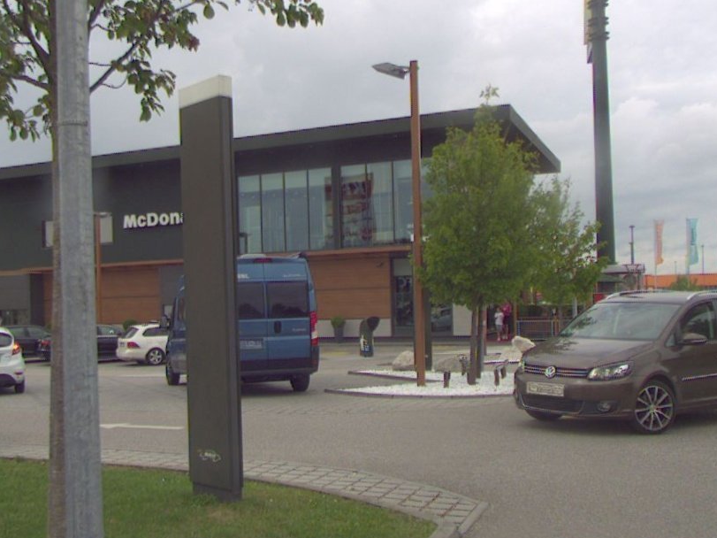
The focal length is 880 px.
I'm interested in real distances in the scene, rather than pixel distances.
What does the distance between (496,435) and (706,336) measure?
114 inches

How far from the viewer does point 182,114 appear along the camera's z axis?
21.5 ft

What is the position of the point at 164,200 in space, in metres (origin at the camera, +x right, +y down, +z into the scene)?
(-9.75, -3.32, 43.36)

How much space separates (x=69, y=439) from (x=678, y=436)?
23.1 feet

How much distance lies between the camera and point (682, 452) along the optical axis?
9.23 m

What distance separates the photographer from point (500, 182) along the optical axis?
15.8 meters

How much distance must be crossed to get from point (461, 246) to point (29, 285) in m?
34.8

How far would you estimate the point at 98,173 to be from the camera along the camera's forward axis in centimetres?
304

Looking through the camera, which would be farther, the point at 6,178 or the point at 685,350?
the point at 6,178

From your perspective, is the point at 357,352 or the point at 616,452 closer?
the point at 616,452

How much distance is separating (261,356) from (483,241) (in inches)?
172

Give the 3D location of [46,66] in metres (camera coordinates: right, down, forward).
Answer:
(-1.55, -0.97, 4.23)

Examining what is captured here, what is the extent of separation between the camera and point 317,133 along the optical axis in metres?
38.8

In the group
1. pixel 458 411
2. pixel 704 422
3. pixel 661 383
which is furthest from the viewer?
pixel 458 411

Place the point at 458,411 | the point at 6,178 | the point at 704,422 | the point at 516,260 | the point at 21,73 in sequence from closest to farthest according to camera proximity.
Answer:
the point at 21,73 → the point at 704,422 → the point at 458,411 → the point at 516,260 → the point at 6,178

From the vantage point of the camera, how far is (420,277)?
1660 centimetres

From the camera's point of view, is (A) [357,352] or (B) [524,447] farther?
(A) [357,352]

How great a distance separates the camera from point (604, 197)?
170 ft

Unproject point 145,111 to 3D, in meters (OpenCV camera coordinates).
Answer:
(-1.33, -0.95, 5.39)

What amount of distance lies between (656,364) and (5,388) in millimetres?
14179

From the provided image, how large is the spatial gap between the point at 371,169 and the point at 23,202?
64.8 feet

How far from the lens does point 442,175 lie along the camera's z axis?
16.5 meters

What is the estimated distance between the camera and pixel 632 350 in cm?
1070
